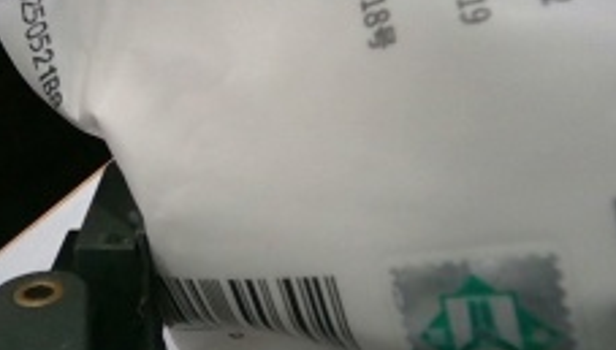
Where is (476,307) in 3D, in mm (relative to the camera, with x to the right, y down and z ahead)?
(16, 13, 62)

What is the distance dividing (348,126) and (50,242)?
341 millimetres

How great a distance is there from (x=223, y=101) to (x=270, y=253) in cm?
1.8

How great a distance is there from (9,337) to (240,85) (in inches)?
1.48

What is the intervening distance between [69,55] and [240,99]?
0.029 m

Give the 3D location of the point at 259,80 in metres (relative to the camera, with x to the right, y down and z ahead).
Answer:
(-0.006, -0.011, 0.066)

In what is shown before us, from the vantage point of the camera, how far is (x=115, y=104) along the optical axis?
7.4cm

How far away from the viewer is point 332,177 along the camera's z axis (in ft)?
0.210

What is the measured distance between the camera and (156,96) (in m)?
0.071

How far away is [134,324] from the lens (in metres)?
0.075

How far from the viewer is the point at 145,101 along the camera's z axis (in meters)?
0.072

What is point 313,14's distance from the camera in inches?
2.50

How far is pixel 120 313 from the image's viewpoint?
0.074m

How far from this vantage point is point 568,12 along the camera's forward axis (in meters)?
0.057

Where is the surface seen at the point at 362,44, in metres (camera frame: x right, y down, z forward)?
(0.005, -0.013, 0.062)

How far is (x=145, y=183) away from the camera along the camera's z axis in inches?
2.86

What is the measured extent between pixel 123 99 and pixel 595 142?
52 mm

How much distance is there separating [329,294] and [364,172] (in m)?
0.014
